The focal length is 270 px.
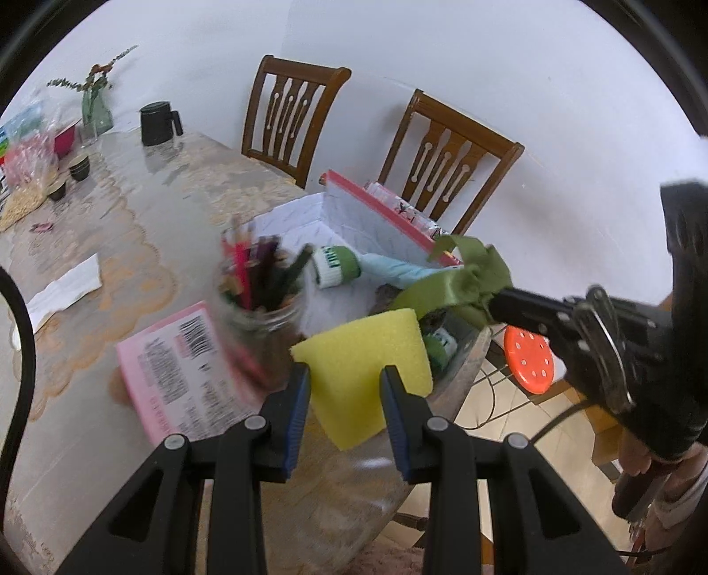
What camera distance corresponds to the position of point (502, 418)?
3.549ft

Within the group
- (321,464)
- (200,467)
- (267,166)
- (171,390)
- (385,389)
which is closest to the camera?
(200,467)

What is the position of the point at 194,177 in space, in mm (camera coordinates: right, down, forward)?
(-279, -236, 418)

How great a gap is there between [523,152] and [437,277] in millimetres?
892

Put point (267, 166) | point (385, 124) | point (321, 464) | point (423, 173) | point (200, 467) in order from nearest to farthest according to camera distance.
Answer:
point (200, 467), point (321, 464), point (423, 173), point (385, 124), point (267, 166)

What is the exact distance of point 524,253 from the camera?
0.855m

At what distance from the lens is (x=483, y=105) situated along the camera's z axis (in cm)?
64.2

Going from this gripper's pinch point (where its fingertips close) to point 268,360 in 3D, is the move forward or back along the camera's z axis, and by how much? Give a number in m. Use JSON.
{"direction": "forward", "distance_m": 0.063}

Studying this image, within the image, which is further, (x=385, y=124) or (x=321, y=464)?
(x=385, y=124)

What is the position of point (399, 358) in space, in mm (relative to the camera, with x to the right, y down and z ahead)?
(28, 28, 131)

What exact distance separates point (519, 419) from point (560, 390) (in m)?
0.281

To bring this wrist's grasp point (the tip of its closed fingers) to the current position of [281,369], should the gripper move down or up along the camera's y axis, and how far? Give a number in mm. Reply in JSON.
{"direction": "down", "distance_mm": 21}

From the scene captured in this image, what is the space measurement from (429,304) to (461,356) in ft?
0.462

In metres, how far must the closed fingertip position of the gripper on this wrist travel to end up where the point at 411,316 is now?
0.047

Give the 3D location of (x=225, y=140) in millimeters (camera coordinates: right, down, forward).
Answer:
(-603, -838, 1129)

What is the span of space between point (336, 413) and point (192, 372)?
0.426 ft

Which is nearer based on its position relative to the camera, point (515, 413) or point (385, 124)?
point (385, 124)

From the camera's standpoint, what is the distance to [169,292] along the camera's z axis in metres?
0.278

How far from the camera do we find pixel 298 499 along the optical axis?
191mm

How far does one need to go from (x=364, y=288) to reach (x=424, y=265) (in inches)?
3.18

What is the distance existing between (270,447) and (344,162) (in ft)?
4.129

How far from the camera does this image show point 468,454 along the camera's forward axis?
0.201 feet

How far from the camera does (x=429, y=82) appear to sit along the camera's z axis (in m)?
0.696

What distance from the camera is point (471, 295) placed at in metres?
0.148

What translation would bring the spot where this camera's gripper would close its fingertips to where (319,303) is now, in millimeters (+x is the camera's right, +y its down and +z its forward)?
(-26, -34, 182)

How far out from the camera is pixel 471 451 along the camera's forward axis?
0.062 metres

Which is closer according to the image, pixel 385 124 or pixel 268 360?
pixel 268 360
